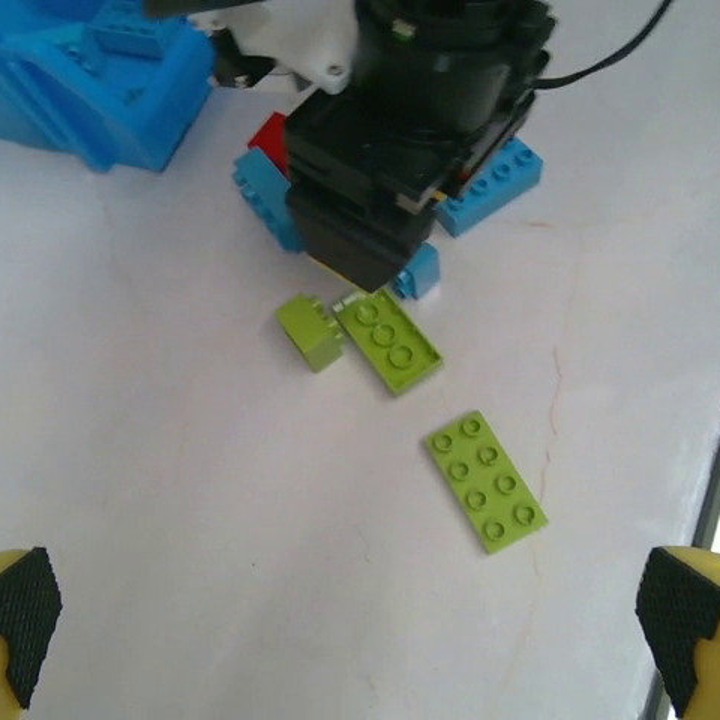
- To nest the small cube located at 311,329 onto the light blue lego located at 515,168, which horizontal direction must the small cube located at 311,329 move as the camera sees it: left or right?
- right
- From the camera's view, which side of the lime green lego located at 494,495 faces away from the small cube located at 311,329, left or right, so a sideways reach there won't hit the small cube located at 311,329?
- right
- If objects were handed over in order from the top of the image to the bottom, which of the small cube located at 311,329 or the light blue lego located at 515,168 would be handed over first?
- the light blue lego
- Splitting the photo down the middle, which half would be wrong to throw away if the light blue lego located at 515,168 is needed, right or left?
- right
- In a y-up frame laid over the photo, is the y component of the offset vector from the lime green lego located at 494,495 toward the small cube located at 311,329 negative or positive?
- positive
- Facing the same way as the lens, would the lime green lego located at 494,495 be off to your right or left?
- right
